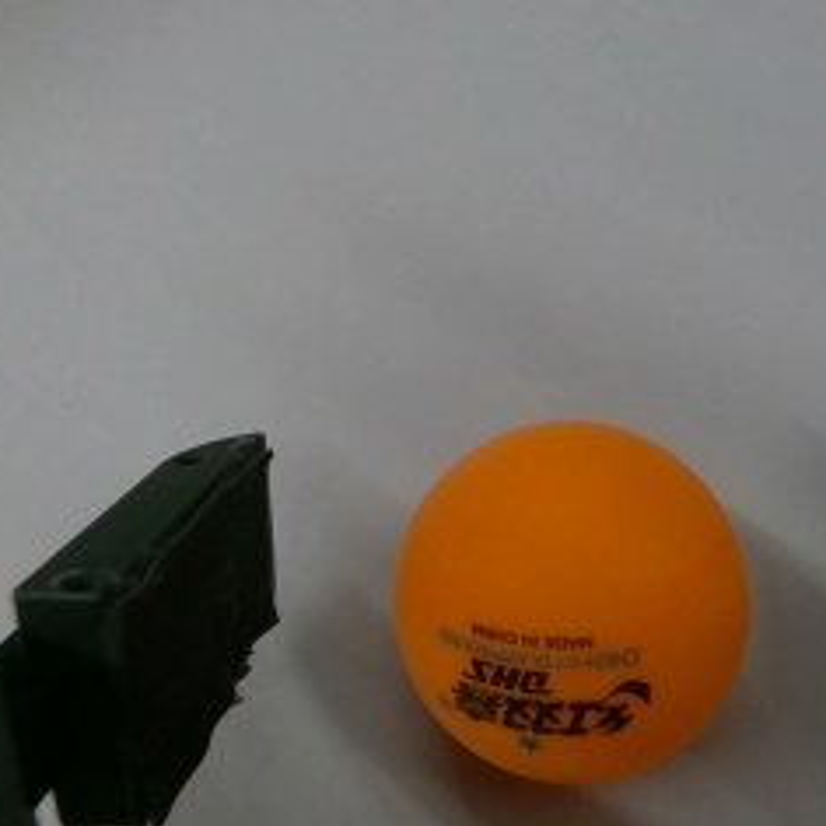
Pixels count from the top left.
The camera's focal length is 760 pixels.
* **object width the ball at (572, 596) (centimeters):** 3.7
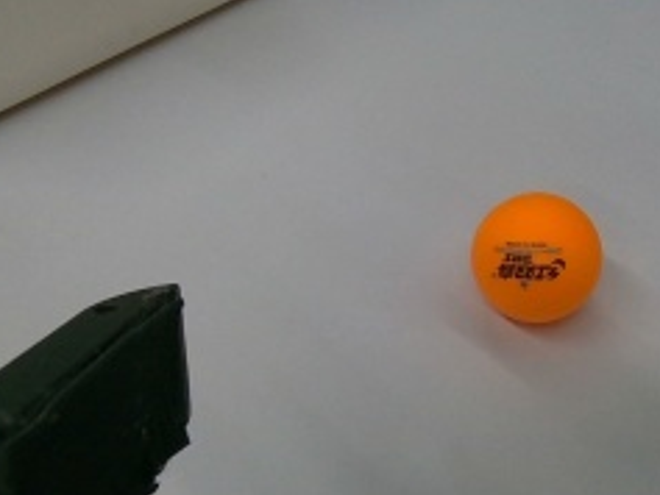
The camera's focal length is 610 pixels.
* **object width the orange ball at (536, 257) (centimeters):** 3.8
